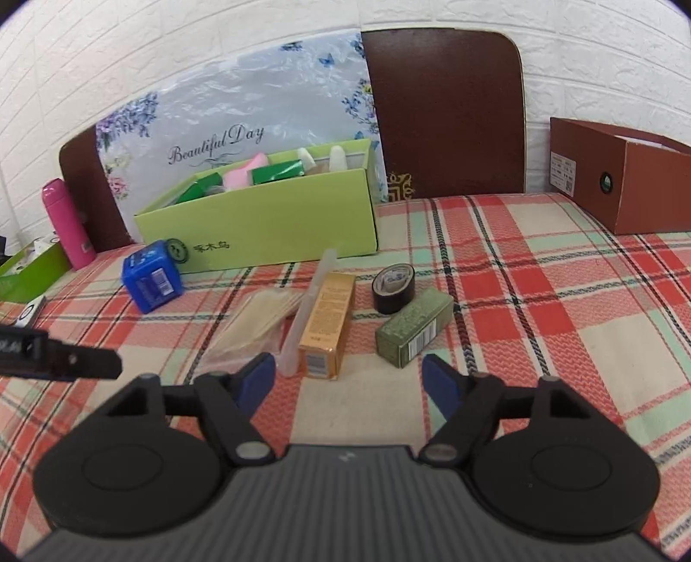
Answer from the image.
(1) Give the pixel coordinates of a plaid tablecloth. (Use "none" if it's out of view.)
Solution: <540, 303>
